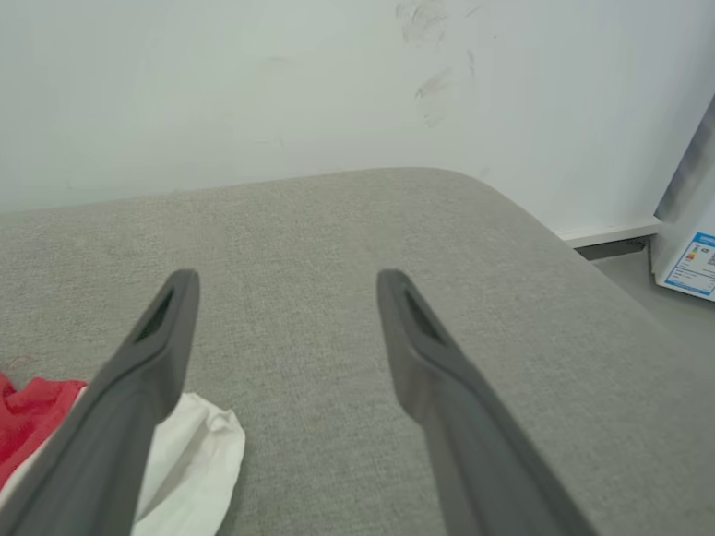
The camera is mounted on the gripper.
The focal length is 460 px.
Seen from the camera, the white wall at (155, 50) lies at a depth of 46.0 cm.
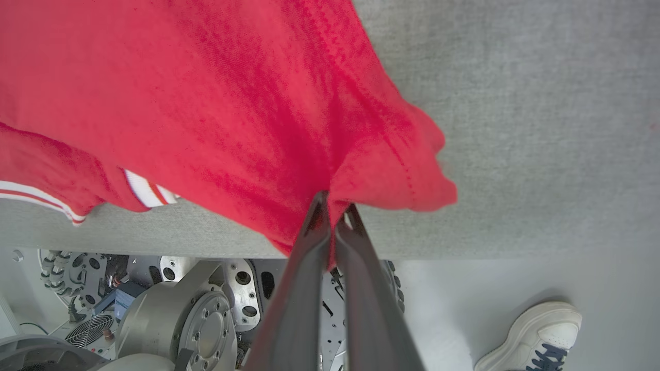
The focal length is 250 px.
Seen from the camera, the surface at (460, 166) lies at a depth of 11.7 cm.
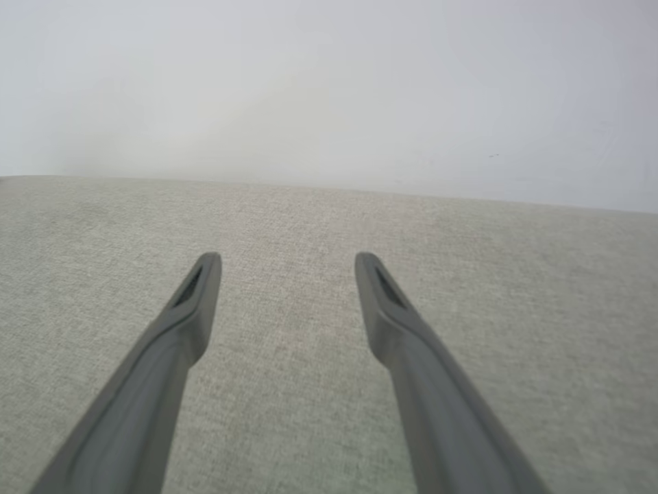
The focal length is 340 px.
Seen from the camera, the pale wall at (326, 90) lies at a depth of 43.2 cm.
